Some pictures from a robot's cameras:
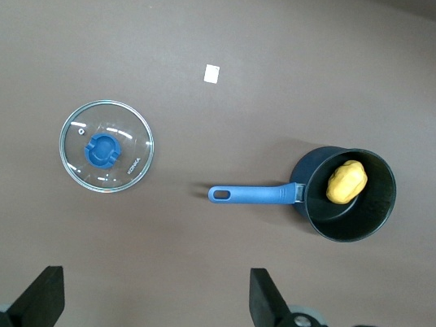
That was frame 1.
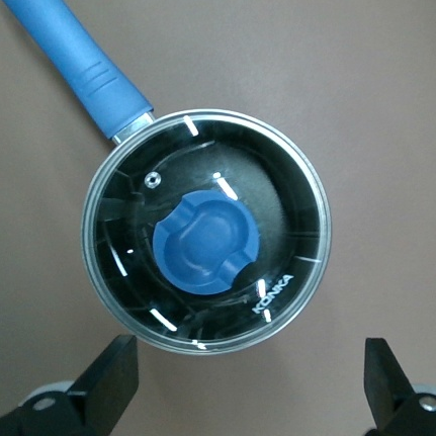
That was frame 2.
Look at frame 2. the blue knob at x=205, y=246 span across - 2.4 inches
